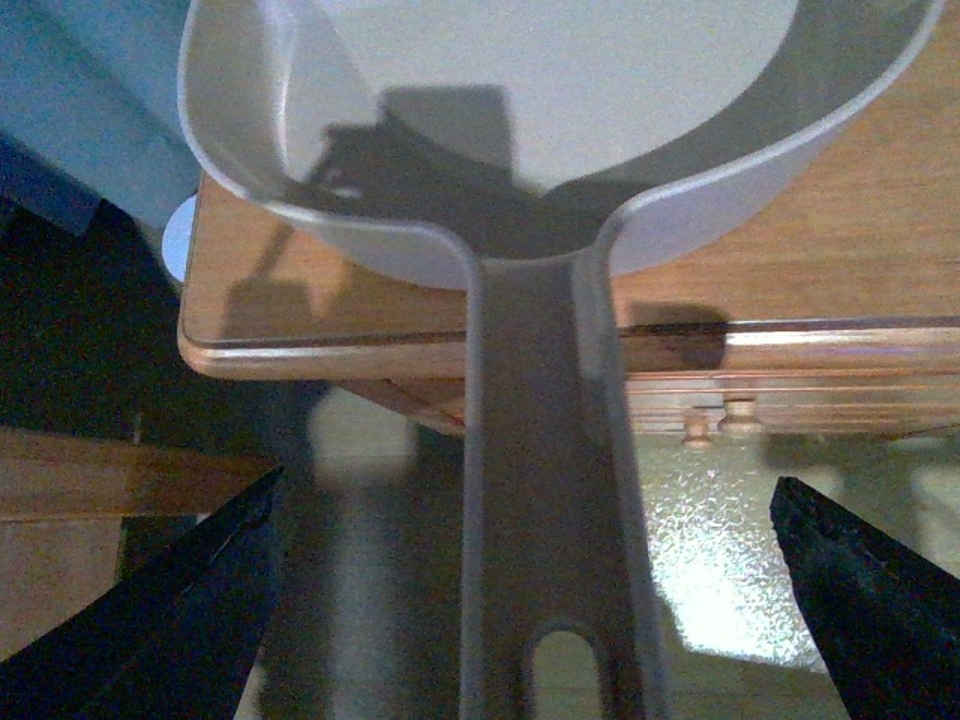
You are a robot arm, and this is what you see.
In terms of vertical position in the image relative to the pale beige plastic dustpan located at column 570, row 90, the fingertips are further down.
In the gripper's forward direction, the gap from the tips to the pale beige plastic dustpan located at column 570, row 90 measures 0.149m.
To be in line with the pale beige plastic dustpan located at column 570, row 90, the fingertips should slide 0.023m to the right.
